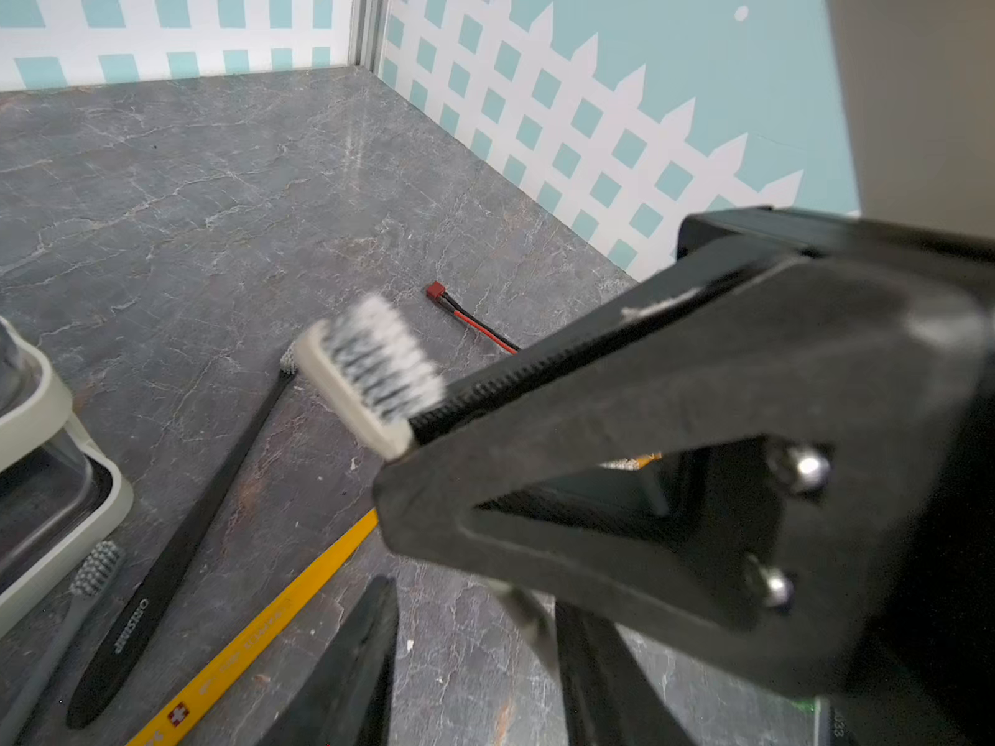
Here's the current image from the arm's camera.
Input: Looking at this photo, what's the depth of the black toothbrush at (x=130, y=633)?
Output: Approx. 0.172 m
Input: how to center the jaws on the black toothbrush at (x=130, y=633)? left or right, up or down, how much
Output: Left 0.142 m; down 0.083 m
